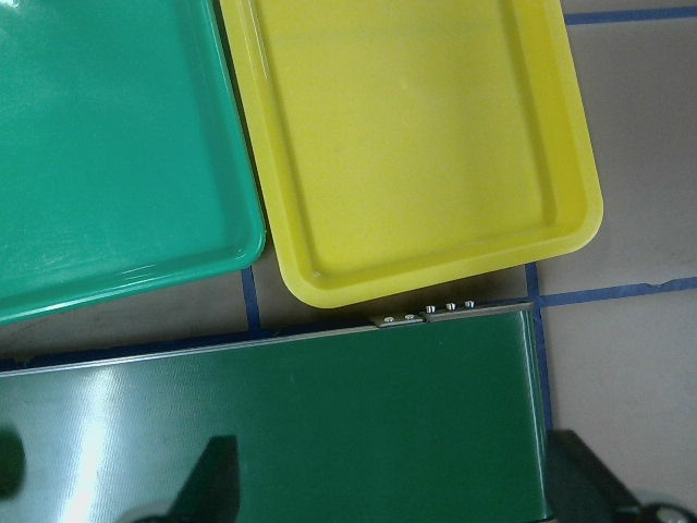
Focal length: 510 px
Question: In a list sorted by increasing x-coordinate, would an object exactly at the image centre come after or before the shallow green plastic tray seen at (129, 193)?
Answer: After.

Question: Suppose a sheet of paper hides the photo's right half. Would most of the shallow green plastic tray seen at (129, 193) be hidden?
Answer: No.

